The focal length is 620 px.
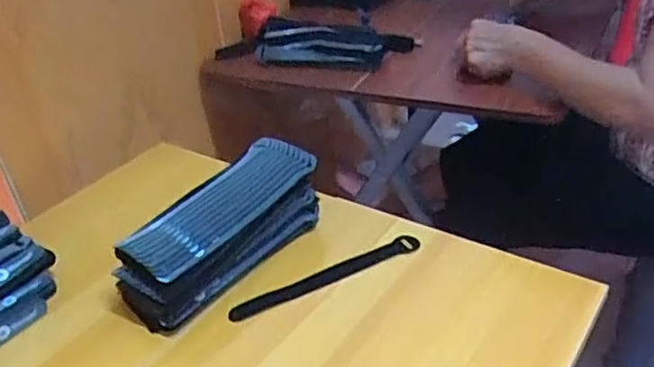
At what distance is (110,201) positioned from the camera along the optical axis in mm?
741

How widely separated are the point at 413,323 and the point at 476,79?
43.5 centimetres

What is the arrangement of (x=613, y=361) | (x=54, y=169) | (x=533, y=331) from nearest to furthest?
1. (x=533, y=331)
2. (x=54, y=169)
3. (x=613, y=361)

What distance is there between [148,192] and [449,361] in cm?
42.2

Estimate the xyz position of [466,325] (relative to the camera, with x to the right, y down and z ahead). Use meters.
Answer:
(0.120, 0.123, 0.538)

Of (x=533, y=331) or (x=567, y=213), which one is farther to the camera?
(x=567, y=213)

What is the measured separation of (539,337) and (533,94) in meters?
0.390

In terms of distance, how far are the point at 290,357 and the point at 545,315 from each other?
223mm

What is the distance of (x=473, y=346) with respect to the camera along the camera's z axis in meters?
0.524

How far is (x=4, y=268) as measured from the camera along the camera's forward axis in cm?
58.1

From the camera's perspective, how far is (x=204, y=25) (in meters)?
1.029

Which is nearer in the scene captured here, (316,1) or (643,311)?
(643,311)

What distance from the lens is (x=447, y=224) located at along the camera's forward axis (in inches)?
44.55

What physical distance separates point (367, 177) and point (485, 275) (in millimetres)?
843

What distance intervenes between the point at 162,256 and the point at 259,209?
0.102m

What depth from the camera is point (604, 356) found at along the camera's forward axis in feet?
3.420

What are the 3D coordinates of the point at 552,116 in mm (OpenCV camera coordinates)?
(277, -82, 764)

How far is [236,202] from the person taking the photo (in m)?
0.593

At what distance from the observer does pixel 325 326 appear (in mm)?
539

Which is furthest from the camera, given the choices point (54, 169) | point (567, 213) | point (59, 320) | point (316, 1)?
point (316, 1)

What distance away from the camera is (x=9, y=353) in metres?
0.586

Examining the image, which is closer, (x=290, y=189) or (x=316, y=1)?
(x=290, y=189)

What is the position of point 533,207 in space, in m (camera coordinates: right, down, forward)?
(0.321, 0.037, 0.967)
